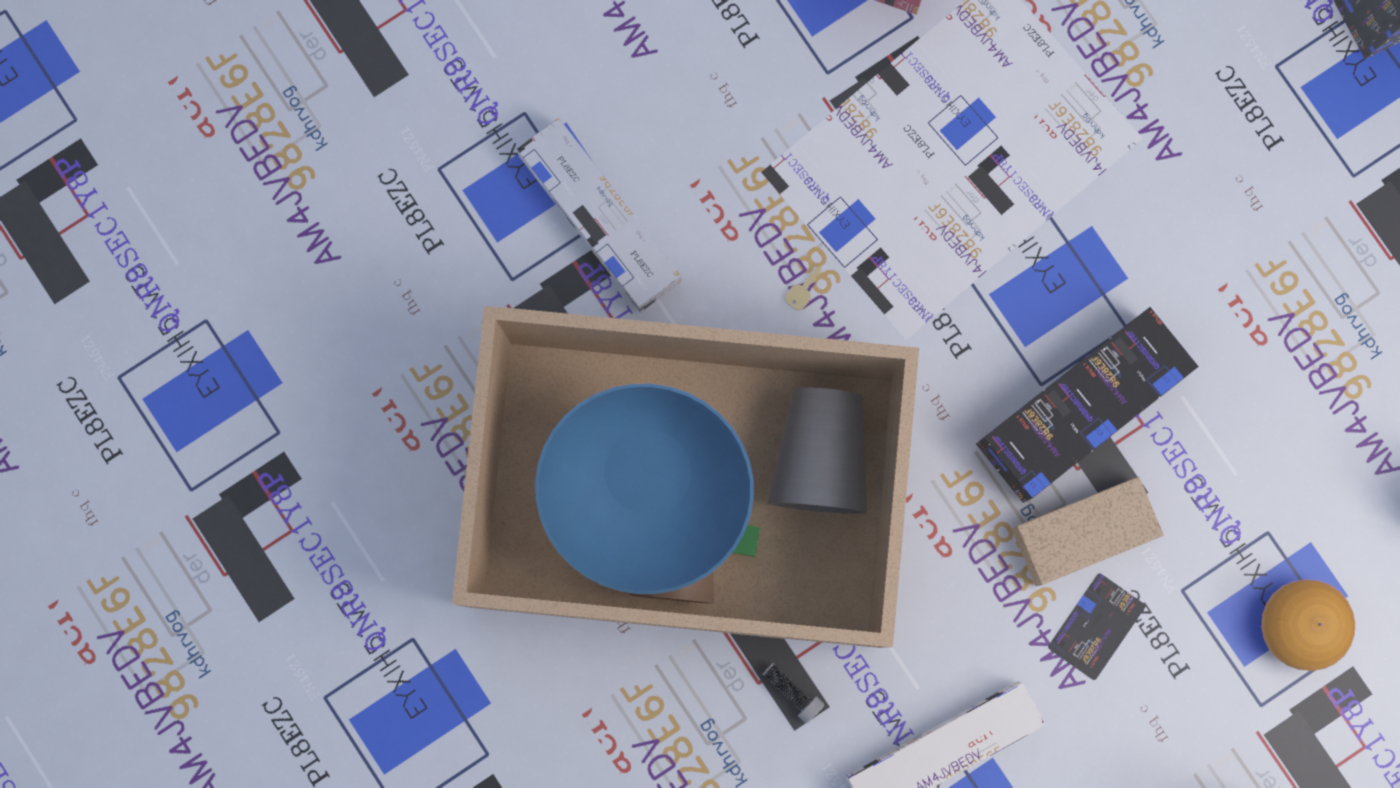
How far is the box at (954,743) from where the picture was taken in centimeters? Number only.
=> 219
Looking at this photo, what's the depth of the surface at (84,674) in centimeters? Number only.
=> 224
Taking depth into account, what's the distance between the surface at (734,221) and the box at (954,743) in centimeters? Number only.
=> 53
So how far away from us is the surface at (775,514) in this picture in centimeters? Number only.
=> 225
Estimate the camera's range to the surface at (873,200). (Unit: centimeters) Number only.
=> 228
